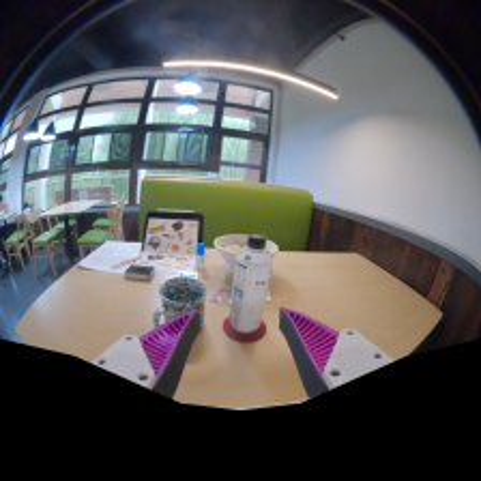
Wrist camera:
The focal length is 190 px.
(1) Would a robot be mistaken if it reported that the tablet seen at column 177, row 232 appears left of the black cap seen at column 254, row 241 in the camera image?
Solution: no
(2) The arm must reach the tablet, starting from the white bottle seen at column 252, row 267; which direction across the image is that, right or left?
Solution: left
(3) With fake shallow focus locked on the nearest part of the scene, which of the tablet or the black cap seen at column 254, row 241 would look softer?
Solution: the tablet
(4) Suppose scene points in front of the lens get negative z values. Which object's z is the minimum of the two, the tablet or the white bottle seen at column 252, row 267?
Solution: the tablet
